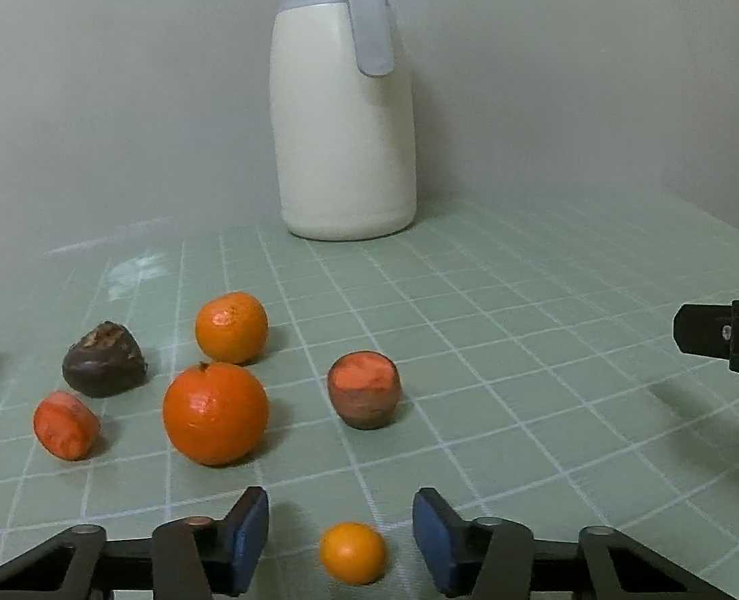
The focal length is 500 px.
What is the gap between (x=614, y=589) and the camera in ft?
0.214

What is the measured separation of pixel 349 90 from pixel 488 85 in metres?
0.243

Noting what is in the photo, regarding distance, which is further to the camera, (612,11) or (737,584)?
(612,11)

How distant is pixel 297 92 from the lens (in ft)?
1.265

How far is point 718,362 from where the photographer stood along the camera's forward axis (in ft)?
0.774

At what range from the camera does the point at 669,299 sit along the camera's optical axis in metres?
0.313

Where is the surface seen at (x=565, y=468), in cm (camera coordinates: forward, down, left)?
(17.5, 6.2, -7.6)

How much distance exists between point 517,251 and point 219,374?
286 mm

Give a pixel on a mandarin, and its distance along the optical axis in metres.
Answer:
(231,327), 0.241 metres

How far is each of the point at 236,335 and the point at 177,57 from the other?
14.21 inches

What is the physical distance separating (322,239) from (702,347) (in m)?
0.337

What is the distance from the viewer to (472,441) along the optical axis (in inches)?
7.62

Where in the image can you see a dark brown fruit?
[103, 360]

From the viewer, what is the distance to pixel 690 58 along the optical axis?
59.9 cm

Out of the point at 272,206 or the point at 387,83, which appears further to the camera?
the point at 272,206

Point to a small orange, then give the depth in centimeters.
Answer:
(353, 553), 13.1 centimeters

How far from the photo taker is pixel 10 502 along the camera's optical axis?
16.0cm

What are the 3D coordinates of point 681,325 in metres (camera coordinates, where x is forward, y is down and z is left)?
(0.159, 0.005, -0.113)

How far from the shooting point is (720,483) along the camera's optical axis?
155 millimetres
